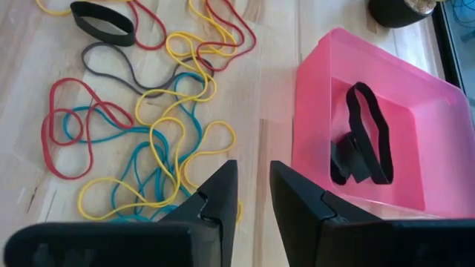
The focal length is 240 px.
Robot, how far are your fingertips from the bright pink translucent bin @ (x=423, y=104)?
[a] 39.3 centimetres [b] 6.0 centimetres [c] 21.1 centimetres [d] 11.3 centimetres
[a] 39.3 centimetres
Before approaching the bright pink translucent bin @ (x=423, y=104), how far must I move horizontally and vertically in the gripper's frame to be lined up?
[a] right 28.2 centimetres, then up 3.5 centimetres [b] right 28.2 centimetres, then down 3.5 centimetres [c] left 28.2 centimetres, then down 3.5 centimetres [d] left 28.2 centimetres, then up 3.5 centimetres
[b] right 28.2 centimetres, then down 3.5 centimetres
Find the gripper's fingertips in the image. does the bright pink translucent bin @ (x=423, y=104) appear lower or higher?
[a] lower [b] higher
[b] higher
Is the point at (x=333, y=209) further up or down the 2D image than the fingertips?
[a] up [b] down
[b] down
